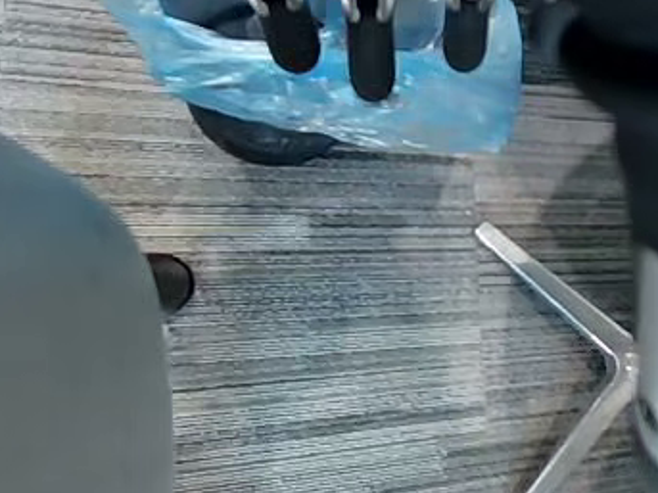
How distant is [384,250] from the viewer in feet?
2.031

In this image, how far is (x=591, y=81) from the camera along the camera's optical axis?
0.058 metres

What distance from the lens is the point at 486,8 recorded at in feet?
0.473

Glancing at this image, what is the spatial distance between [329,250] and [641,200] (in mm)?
543

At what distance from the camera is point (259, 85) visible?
316 mm

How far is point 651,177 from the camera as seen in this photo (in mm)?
62

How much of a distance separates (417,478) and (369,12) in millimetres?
557

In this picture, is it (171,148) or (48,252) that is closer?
(48,252)

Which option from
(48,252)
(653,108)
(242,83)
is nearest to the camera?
(653,108)

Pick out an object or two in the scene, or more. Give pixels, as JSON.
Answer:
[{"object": "blue bag", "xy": [217, 46]}]

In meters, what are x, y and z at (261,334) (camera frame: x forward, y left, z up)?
(0.591, 0.061, -0.083)

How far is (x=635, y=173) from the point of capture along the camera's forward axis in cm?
6.5

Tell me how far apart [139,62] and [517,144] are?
0.411 metres

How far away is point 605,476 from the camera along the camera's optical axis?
646mm

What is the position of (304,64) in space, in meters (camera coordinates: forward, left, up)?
(0.175, 0.007, 0.055)

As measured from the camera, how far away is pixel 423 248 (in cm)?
62.6

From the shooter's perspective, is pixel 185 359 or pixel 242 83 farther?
pixel 185 359

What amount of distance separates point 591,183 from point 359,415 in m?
0.381
